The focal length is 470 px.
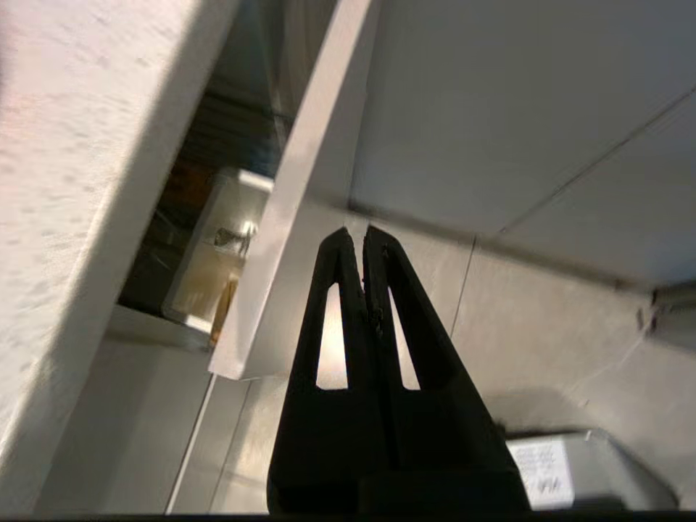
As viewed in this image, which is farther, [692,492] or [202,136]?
[692,492]

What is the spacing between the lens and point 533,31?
0.456 meters

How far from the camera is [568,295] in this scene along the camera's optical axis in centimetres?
107.5

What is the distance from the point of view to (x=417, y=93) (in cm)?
58.4

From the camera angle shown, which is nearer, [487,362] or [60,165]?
[60,165]

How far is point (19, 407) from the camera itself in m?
0.180

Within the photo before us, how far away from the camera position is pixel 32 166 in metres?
0.207

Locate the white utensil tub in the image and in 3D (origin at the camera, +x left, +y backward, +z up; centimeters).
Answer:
[210, 267], at (14.4, -48.6, -0.7)

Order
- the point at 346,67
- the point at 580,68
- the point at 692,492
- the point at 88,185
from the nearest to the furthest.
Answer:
the point at 88,185 < the point at 346,67 < the point at 580,68 < the point at 692,492

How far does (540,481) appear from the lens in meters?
0.740

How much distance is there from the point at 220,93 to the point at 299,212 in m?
0.328

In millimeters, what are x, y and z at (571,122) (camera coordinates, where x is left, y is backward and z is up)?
(-261, -575, 163)

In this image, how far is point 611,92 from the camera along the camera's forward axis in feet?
1.687

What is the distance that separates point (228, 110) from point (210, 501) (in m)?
0.730

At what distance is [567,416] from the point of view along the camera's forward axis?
1.022 metres

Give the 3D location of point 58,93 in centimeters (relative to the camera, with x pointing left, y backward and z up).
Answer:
(13.9, -21.9, 8.1)

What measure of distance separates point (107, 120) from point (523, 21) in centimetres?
38.9

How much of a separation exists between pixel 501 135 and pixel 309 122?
1.347ft
